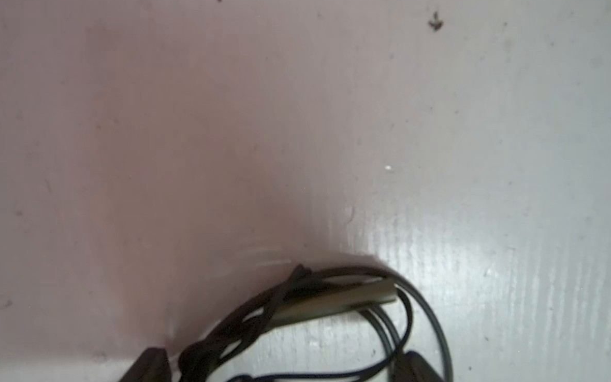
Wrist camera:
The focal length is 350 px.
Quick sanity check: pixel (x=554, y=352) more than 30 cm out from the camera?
Nope

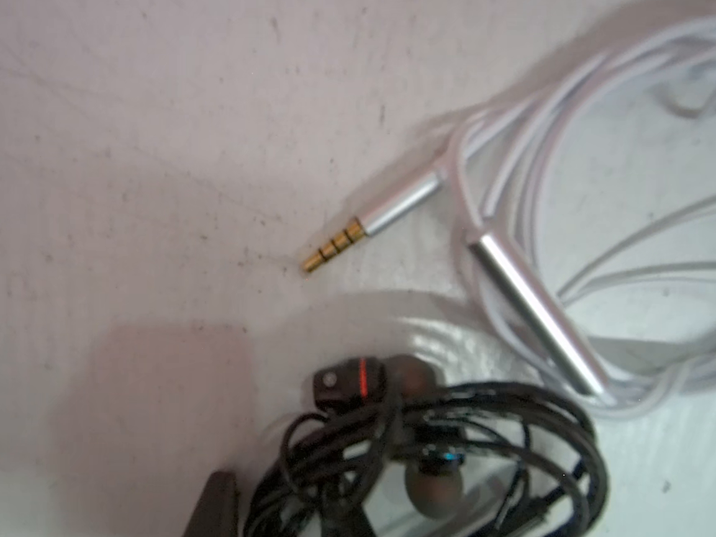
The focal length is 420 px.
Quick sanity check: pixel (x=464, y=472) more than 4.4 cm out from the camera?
Yep

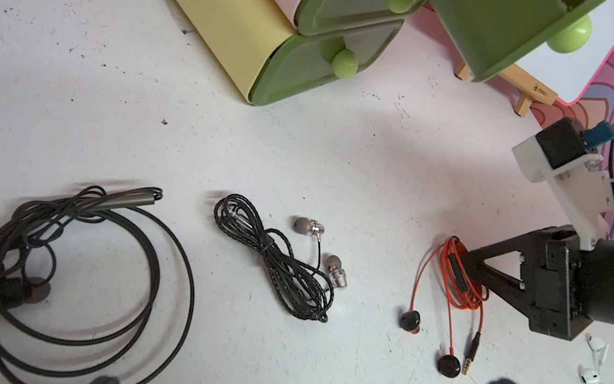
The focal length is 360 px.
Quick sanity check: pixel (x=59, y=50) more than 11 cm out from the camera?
Yep

